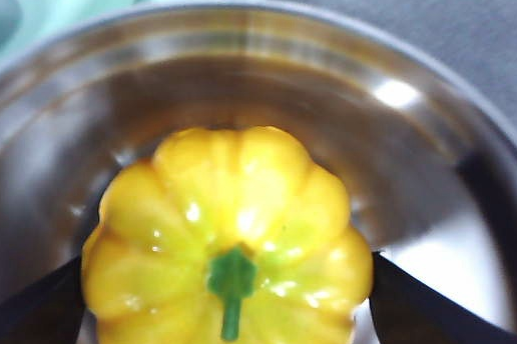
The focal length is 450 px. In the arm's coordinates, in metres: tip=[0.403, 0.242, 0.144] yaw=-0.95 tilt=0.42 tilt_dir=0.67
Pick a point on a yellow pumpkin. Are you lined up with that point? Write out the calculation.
Yellow pumpkin: at (227, 255)
Spot straight below the gripper: (229, 270)
Offset right in the image: about -0.001 m
Offset up in the image: about 0.008 m
Image right, in the arm's axes = (cos(yaw), sin(yaw)) = (cos(-0.95), sin(-0.95)) = (0.582, -0.813)
Image up, in the arm's axes = (-sin(yaw), cos(yaw)) = (0.813, 0.582)
Move = offset right * image right + offset up * image up = -0.001 * (0.582, -0.813) + 0.008 * (0.813, 0.582) = (0.006, 0.005) m
New position = tip + move = (0.403, 0.242) + (0.006, 0.005) = (0.409, 0.247) m
Length of the move = sqrt(0.006^2 + 0.005^2) = 0.008 m
Lined up (within 0.02 m)? 0.008 < 0.02, so yes
